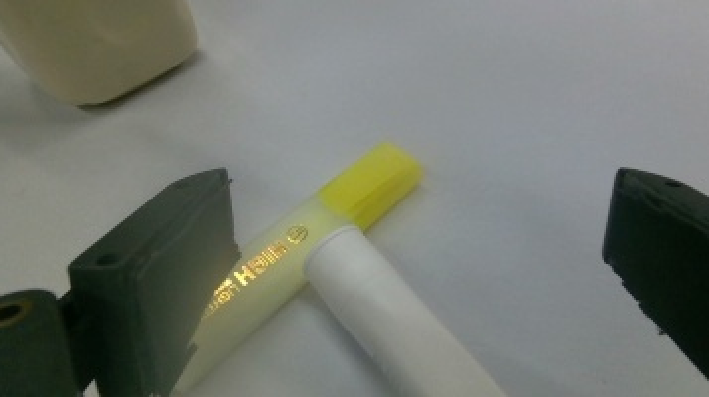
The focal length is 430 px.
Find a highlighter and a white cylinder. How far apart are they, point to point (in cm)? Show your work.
Highlighter: pixel (354, 201), depth ≈ 16.3 cm
White cylinder: pixel (386, 316), depth ≈ 12.6 cm
Difference across the image ≈ 3.2 cm
Depth difference = 16.3 − 12.6 = 3.7 cm
Total distance = √(difference across the image² + depth difference²) = √(3.2² + 3.7²) = 4.9 cm
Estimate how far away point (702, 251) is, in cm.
6.8
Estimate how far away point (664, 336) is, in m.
0.140
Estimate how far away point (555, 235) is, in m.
0.167
